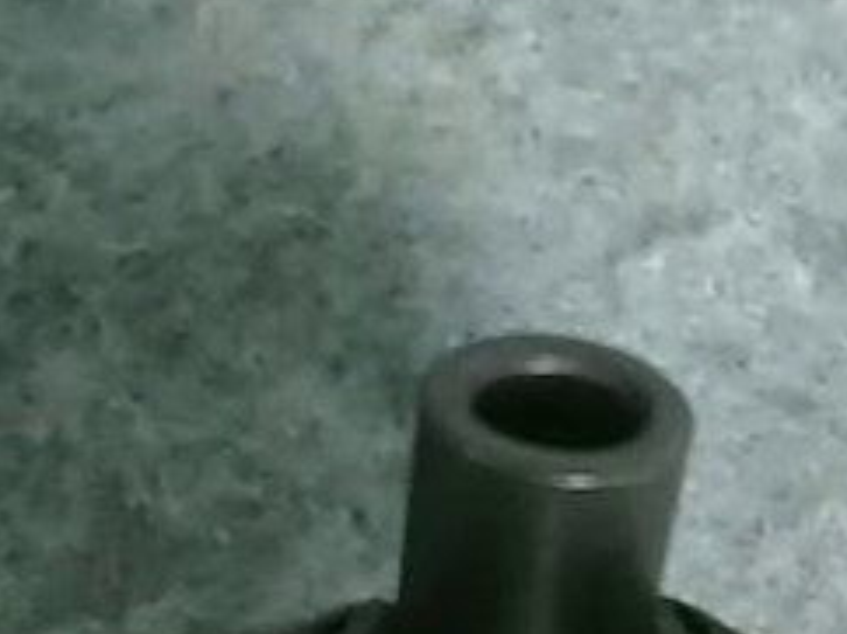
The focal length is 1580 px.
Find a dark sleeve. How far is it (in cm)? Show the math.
Location: (533, 555)
Edges: (400, 585), (656, 622)
Size in pixels = √((656 − 400)² + (622 − 585)²) = 259 px
True size ≈ 1.9 cm
Depth = focal length × true size ÷ size in pixels = 1580 × 1.9 ÷ 259 = 11.6 cm
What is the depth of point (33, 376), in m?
0.149
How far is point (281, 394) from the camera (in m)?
0.152
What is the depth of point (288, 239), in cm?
15.6
